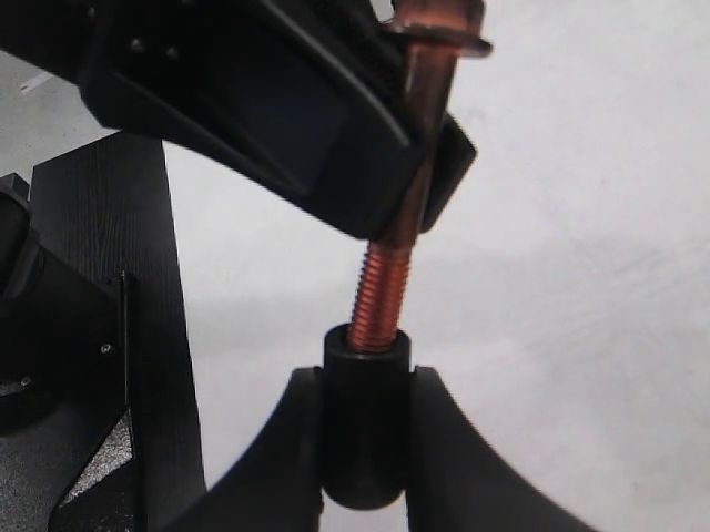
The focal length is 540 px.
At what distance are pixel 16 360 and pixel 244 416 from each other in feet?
0.610

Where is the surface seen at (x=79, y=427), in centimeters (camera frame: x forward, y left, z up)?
(42.9, 21.9, -14.5)

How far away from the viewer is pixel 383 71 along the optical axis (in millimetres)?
93

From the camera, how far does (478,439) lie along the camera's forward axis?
87mm

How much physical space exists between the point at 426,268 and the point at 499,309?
67mm

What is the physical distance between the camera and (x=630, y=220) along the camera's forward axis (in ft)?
1.352

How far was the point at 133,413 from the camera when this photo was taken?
42.4 centimetres

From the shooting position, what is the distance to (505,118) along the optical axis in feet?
1.646

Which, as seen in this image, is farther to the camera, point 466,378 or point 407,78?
point 466,378

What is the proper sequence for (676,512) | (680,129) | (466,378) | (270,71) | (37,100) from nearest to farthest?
(270,71) → (676,512) → (466,378) → (680,129) → (37,100)

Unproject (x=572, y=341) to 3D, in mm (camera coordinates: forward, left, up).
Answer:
(373, -146, -68)

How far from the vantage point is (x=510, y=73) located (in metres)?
0.531

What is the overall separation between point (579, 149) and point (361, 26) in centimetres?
41.2

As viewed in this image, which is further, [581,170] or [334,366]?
[581,170]

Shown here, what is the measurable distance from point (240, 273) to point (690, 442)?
13.82 inches

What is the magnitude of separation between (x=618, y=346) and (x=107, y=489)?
372 millimetres

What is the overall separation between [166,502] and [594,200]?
0.387 meters

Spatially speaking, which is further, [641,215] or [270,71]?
[641,215]

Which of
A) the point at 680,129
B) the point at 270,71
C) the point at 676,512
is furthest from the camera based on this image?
the point at 680,129

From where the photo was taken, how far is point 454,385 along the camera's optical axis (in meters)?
0.377

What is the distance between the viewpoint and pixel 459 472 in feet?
0.256

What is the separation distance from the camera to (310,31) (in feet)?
0.275

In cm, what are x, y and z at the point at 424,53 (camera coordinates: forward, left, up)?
(9.3, -1.1, 3.2)
